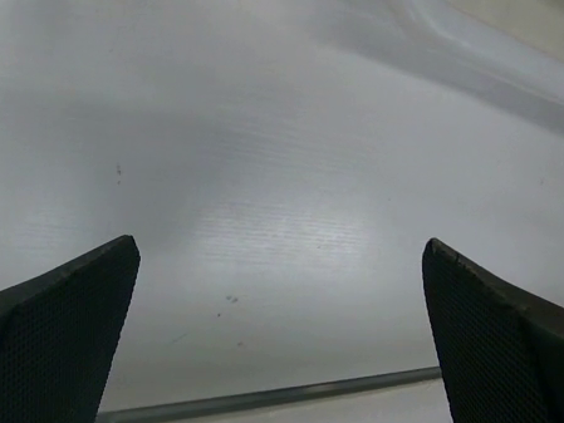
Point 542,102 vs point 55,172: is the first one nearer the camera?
no

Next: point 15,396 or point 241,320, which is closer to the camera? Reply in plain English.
The nearer one is point 15,396.

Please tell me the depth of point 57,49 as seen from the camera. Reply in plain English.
Its depth is about 24.5 centimetres.

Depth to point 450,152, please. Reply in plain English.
Around 38.4 centimetres.

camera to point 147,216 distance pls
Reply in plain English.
Estimated at 29.8 centimetres.

